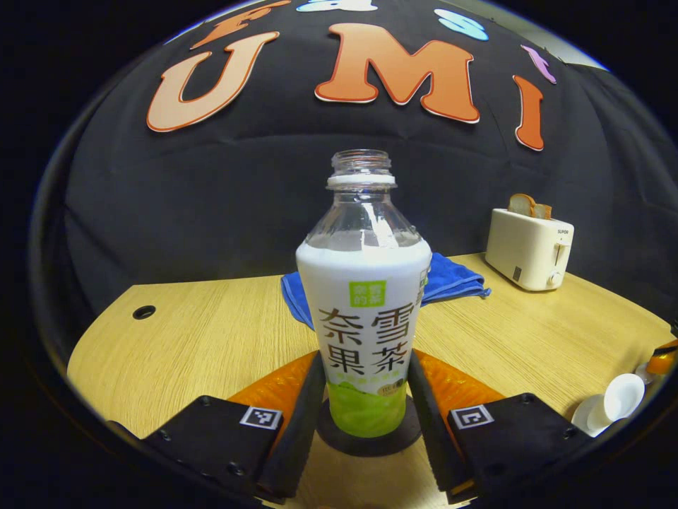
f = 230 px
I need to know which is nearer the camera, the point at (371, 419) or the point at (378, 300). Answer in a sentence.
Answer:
The point at (378, 300) is in front.
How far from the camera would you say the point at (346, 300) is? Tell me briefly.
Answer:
Close to 0.082 m.
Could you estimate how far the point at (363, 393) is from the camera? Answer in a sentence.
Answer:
It's 0.099 m away.
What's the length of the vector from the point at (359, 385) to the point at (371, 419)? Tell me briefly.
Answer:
About 0.039 m.
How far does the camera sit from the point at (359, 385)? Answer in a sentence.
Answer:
I'd estimate 0.098 m.
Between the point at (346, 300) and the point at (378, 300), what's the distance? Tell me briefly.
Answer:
Estimated: 0.012 m.
